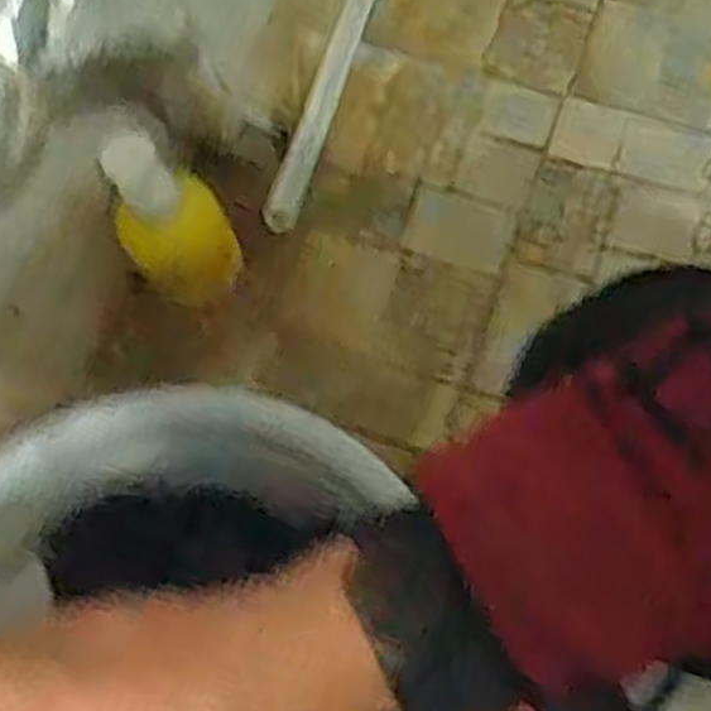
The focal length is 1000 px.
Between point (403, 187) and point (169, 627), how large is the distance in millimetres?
684

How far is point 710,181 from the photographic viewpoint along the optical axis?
35.15 inches

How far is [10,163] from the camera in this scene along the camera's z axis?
54.8 cm

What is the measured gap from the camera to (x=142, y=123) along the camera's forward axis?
74.3 cm

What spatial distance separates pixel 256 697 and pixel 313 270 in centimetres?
65.3

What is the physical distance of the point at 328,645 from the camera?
0.26 m

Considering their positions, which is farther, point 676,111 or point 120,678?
point 676,111

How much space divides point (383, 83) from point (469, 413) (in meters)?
0.34

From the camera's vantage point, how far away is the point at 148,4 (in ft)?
1.90

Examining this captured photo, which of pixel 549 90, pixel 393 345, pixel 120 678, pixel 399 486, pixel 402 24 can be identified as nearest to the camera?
pixel 120 678

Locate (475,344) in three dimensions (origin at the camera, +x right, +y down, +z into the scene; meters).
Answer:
(0.100, -0.010, 0.820)

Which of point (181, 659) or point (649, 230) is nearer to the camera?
point (181, 659)

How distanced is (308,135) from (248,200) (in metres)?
0.08

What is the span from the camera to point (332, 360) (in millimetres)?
867

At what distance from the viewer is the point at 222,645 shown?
26.1 centimetres

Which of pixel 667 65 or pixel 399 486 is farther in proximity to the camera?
pixel 667 65

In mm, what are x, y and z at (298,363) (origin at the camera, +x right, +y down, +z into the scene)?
(-48, 6, 869)

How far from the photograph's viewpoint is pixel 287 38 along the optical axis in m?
1.00

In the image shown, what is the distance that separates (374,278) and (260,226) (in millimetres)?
114

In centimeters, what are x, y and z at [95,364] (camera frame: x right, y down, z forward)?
(-21.6, 0.7, 86.0)

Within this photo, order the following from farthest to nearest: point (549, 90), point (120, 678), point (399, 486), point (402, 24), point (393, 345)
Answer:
point (402, 24) > point (549, 90) > point (393, 345) > point (399, 486) > point (120, 678)

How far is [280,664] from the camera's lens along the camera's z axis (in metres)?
0.26

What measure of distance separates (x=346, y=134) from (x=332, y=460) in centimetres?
37.2
